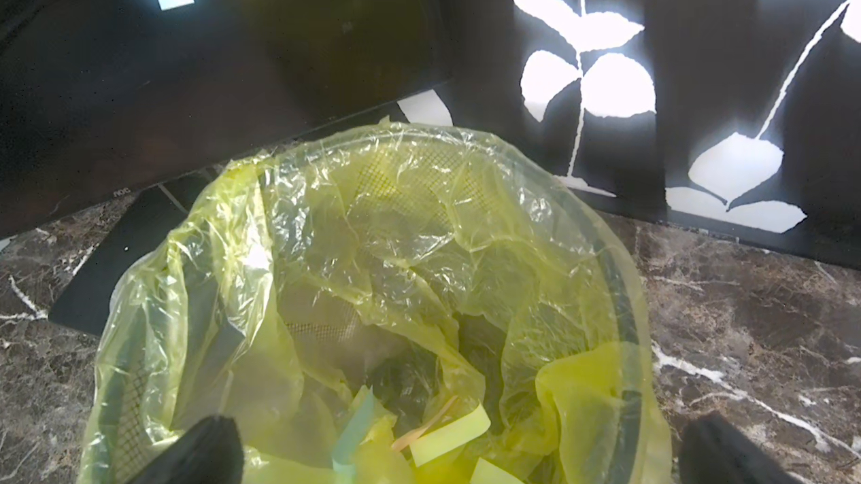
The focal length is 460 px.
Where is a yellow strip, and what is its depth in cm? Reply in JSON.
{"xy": [463, 429], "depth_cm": 37.5}
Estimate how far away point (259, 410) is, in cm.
26.5
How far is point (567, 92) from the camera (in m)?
0.495
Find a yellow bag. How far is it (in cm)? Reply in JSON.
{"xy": [386, 257], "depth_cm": 34.1}
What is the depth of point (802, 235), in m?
0.508
